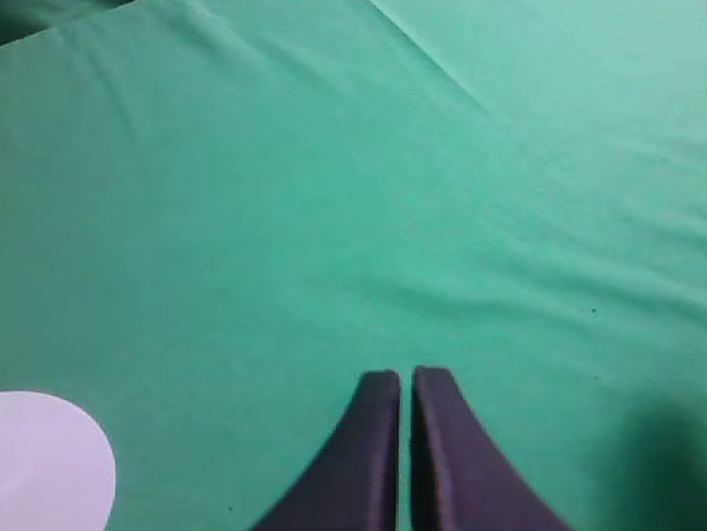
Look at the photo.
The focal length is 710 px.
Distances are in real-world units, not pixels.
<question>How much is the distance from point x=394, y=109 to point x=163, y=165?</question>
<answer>My estimate is 6.6 in.</answer>
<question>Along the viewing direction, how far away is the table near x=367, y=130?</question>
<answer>About 19.8 in.</answer>
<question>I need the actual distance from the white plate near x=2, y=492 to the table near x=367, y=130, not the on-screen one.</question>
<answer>Best guess: 12.0 in.</answer>
